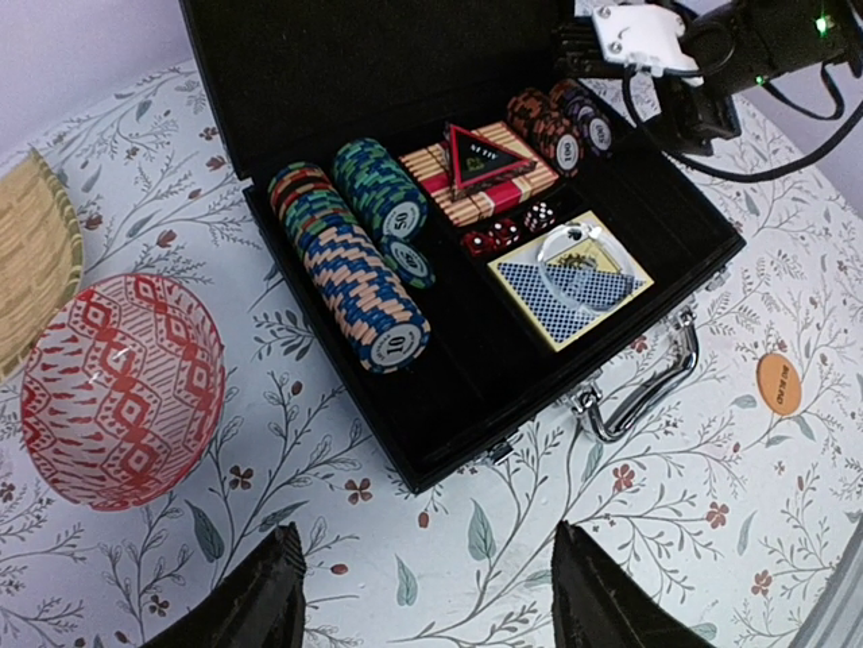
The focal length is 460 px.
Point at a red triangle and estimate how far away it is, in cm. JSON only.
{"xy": [484, 154], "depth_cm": 28.8}
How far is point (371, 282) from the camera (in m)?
0.224
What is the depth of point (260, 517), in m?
0.208
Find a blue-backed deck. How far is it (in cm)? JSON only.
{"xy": [573, 286], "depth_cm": 25.4}
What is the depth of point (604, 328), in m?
0.245
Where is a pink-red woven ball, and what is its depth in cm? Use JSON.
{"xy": [123, 392], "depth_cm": 21.7}
